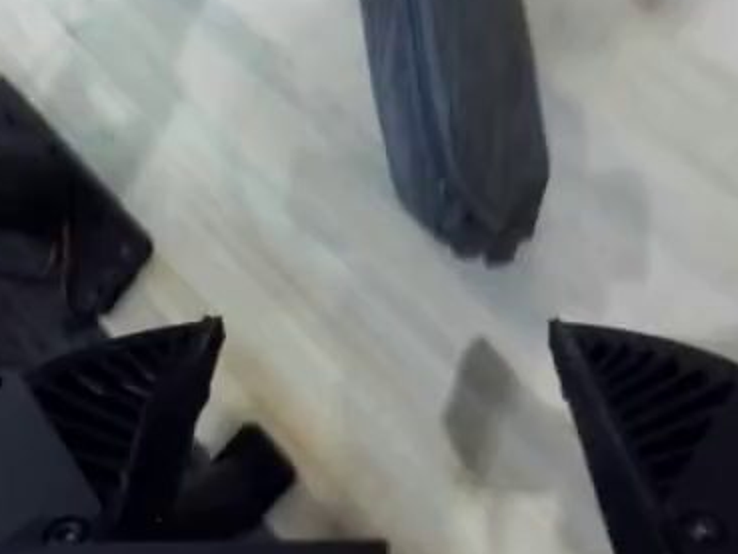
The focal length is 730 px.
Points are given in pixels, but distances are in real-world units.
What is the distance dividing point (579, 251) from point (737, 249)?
0.238ft

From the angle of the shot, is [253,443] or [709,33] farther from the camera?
[253,443]

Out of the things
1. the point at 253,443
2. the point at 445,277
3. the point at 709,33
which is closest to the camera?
the point at 709,33

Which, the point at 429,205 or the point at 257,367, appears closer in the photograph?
the point at 429,205

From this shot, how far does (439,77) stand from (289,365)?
206mm

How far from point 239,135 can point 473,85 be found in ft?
0.63

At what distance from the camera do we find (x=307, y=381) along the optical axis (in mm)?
436

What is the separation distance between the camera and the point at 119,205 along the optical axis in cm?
49.7

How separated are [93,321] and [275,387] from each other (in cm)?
15.1

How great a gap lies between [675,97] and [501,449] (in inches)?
7.82

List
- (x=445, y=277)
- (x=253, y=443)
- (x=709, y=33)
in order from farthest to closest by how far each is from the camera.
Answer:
(x=253, y=443) → (x=445, y=277) → (x=709, y=33)

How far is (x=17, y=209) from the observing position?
18.27 inches

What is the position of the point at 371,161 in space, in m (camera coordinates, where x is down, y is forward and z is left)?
(-0.067, 0.422, -0.001)

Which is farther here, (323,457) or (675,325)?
(323,457)

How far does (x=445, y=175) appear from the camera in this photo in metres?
0.32

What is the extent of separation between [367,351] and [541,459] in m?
0.11

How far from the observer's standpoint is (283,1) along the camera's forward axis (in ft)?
1.47

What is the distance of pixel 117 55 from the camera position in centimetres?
50.2

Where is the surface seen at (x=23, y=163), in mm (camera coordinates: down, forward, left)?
(-72, 464, 218)

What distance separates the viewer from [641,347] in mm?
156

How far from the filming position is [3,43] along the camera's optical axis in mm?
548

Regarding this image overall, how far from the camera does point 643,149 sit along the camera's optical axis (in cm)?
36.0

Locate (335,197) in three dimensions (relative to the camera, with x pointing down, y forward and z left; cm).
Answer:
(-4.7, 43.0, 2.0)
